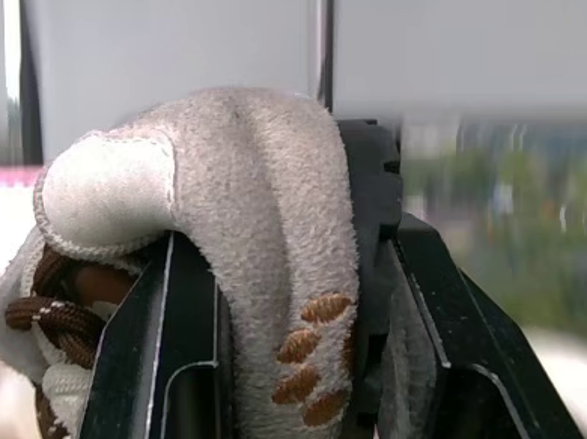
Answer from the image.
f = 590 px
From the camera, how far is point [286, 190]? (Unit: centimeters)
About 7.3cm.
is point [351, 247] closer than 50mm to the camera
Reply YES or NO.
NO
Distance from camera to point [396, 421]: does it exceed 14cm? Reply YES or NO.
NO
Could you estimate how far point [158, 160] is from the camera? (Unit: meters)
0.074m or so.
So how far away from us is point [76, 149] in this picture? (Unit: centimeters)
8.5cm, roughly.
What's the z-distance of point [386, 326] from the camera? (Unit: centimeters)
I'd say 7.3cm.
